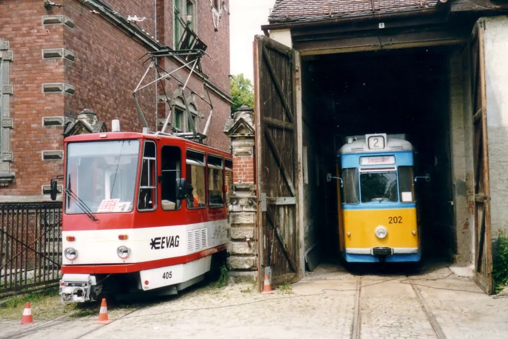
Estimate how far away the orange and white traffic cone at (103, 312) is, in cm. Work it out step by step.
Endpoints: (105, 298), (99, 323)
Physical size ≈ 37.9 cm
Apparent size = √((105 − 99)² + (323 − 298)²) = 26 px
Focal length ≈ 520 px
Distance = focal length × physical size / apparent size = 520 × 37.9 / 26 = 758.0 cm
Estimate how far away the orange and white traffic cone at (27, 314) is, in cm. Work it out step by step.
Endpoints: (26, 301), (27, 324)
Physical size ≈ 32.9 cm
Apparent size = √((27 − 26)² + (324 − 301)²) = 23 px
Distance = focal length × physical size / apparent size = 520 × 32.9 / 23 = 743.8 cm
